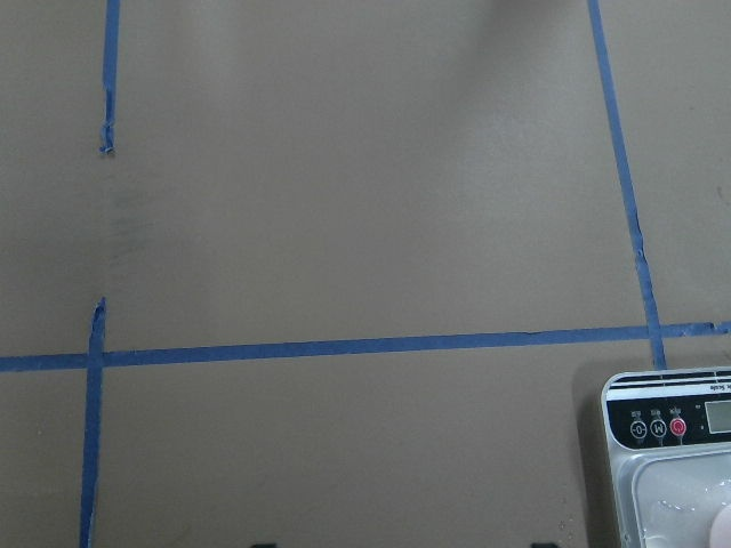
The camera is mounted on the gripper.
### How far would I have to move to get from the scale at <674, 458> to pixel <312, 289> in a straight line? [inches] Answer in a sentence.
As the crow flies, the scale at <674, 458> to pixel <312, 289> is 10.4 inches.

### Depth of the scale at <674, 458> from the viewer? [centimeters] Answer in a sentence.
From where the picture was taken, the scale at <674, 458> is about 34.5 centimeters away.

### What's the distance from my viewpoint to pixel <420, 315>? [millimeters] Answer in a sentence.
Pixel <420, 315> appears at a camera distance of 383 millimeters.

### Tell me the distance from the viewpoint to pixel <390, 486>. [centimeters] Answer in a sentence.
Measured from the camera, pixel <390, 486> is 35.5 centimeters away.

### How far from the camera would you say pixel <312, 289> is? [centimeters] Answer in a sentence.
From where the picture was taken, pixel <312, 289> is about 37.8 centimeters away.

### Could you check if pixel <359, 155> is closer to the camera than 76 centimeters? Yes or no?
Yes.

